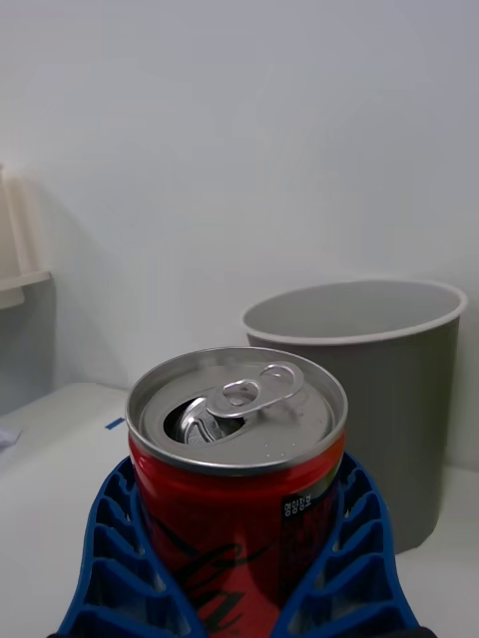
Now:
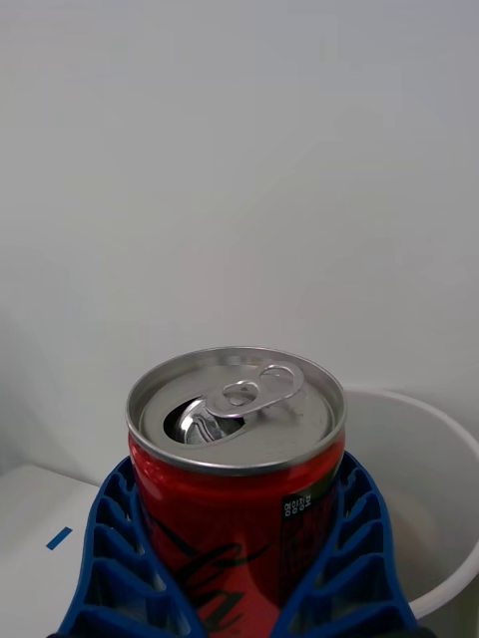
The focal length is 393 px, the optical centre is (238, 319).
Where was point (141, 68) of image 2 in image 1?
[242, 34]
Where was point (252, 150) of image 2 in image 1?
[318, 93]
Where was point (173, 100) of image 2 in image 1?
[263, 57]
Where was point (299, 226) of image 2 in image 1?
[346, 149]
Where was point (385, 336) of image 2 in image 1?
[402, 230]
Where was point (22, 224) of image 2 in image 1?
[124, 159]
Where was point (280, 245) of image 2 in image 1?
[331, 165]
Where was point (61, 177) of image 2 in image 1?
[164, 119]
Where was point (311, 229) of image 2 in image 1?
[355, 151]
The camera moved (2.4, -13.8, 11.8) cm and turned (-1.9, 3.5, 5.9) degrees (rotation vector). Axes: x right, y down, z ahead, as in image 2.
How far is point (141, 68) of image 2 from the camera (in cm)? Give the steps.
In image 1: (242, 34)
Lens distortion: too large to triangulate
Estimated depth ≈ 32.9 cm
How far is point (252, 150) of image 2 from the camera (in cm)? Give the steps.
In image 1: (318, 93)
Lens distortion: small
Corrected for the turn = (318, 93) rotated by (1.9, -3.5, -5.9) degrees = (270, 71)
Shift in y = 71 - 150 = -79 px
Pixels from centre = 71 - 319 = -248 px
Depth = (focal length · move down - pixels from centre · move ahead) / shift = (393 · (-13.8) - (-248) · 11.8) / (-79) = (-5423.4 - (-2926.4)) / (-79) = -2497 / (-79) = 31.6 cm
